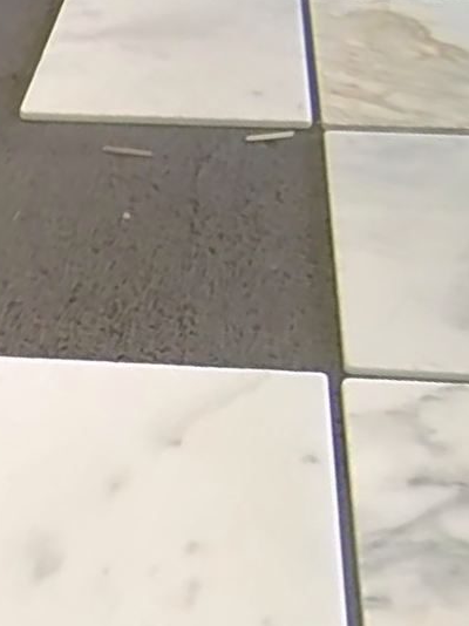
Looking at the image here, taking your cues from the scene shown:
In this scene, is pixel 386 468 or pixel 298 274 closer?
pixel 386 468

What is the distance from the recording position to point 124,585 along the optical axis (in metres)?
0.490

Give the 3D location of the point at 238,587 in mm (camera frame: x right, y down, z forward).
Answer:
(2, 157, 489)

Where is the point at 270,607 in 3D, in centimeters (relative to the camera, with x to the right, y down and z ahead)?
(1.9, 16.5, 48.3)

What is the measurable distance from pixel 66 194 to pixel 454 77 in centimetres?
45.5

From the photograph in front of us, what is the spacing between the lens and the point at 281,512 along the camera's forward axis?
20.74 inches

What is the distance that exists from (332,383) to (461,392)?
90 mm

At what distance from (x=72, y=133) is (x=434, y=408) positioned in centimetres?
44.6

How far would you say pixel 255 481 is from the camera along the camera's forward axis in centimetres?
54.1

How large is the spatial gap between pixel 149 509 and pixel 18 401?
12.5cm

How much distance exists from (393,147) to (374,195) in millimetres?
87

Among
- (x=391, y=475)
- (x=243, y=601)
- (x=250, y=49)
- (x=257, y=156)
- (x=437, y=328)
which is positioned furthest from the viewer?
(x=250, y=49)

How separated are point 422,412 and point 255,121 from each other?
0.375m

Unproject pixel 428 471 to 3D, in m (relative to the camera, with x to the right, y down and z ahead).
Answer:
(0.124, 0.101, 0.549)

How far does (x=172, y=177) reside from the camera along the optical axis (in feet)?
2.497

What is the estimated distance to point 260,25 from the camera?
937mm

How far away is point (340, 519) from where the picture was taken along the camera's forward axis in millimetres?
531

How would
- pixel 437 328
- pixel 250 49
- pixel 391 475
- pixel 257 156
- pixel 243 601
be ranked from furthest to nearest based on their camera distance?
1. pixel 250 49
2. pixel 257 156
3. pixel 437 328
4. pixel 391 475
5. pixel 243 601

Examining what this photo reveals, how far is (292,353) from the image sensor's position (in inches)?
24.50

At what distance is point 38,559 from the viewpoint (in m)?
0.495

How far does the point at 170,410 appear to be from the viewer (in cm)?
57.2

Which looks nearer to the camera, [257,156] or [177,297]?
[177,297]

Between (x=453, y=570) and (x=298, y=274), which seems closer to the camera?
(x=453, y=570)
